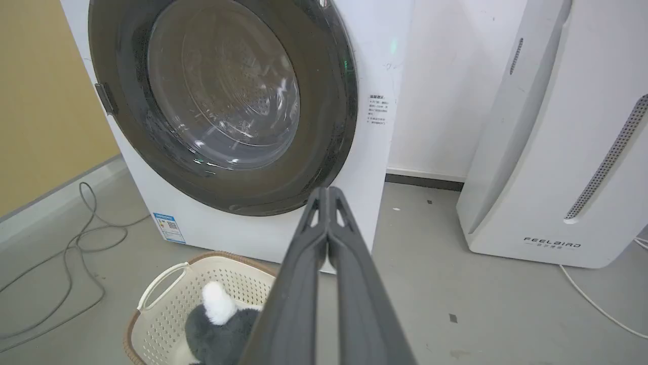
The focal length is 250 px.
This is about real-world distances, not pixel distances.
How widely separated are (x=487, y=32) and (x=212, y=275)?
1.00 metres

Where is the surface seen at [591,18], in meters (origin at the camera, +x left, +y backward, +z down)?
(-0.443, -0.381, -0.266)

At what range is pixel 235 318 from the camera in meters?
0.47

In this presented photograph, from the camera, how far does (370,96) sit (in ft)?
1.27

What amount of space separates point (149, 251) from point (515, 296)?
3.428 feet

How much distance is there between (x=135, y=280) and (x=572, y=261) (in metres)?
1.21

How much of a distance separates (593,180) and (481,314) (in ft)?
1.28

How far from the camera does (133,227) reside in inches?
33.37

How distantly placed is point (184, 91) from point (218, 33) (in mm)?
149

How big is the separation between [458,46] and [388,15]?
0.57 m

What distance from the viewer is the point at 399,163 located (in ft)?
3.29

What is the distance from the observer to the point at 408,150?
0.96 meters

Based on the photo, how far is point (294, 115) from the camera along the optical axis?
0.46 m

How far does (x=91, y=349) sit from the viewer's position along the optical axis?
20.60 inches

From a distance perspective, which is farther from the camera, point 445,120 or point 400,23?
point 445,120

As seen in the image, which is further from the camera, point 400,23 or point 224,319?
point 224,319

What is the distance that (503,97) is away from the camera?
61.2cm

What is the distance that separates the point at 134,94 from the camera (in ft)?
1.54

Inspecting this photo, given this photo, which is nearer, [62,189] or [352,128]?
[352,128]

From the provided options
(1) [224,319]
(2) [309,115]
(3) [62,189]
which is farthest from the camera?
(3) [62,189]

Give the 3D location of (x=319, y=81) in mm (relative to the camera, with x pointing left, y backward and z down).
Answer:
(5, -360, -141)

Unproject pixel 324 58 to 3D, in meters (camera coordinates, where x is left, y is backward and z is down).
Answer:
(-0.002, -0.337, -0.164)

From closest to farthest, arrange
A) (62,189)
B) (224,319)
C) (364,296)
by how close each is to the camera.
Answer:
1. (364,296)
2. (224,319)
3. (62,189)
